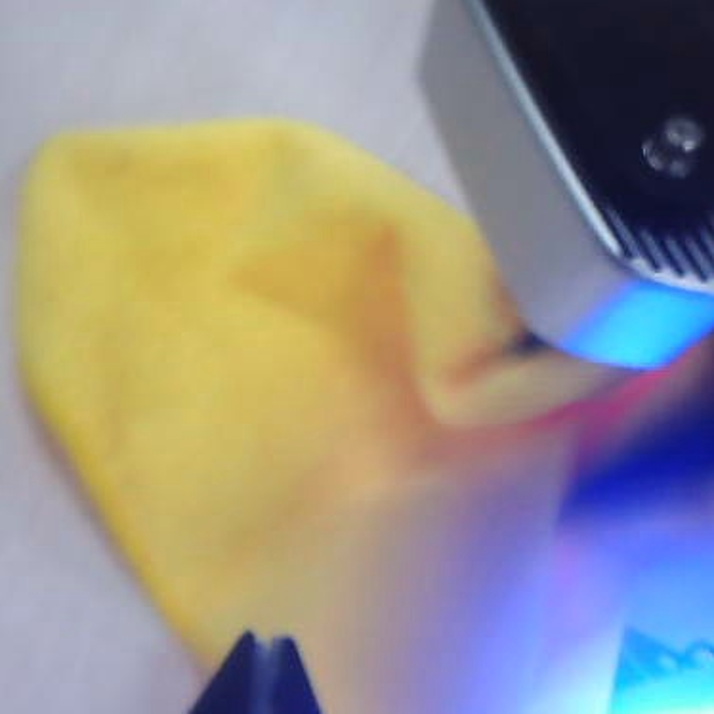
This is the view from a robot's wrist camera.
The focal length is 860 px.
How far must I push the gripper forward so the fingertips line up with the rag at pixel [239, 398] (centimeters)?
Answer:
Approximately 14.1 centimeters.
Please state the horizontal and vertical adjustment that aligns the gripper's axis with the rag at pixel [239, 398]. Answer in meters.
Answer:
It's 0.024 meters left and 0.066 meters down in the gripper's frame.
